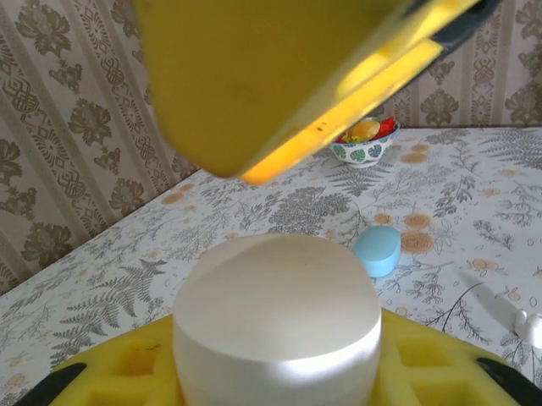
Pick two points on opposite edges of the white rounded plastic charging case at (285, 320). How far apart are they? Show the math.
Actual size ~ 3.6 cm
Opposite edges: (174, 320), (380, 320)
Size in the image = 380 - 174 = 206 px
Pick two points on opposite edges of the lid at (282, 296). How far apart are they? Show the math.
Actual size ~ 3.8 cm
Opposite edges: (175, 301), (375, 293)
Size in the image = sqrt((375 - 175)**2 + (301 - 293)**2) = 200 px
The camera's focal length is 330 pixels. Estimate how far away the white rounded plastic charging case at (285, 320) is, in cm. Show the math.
Distance = focal length * actual size / size in the image = 330 * 3.6 / 206 = 5.8 cm
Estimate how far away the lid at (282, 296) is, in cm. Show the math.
Distance = focal length * actual size / size in the image = 330 * 3.8 / 200 = 6.3 cm
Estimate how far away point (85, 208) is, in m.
0.522
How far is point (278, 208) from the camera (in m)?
0.473
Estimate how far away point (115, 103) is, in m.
0.544
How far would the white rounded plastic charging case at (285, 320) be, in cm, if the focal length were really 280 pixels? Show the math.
Distance = focal length * actual size / size in the image = 280 * 3.6 / 206 = 4.9 cm
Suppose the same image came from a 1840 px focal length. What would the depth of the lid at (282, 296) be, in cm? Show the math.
Distance = focal length * actual size / size in the image = 1840 * 3.8 / 200 = 35.0 cm
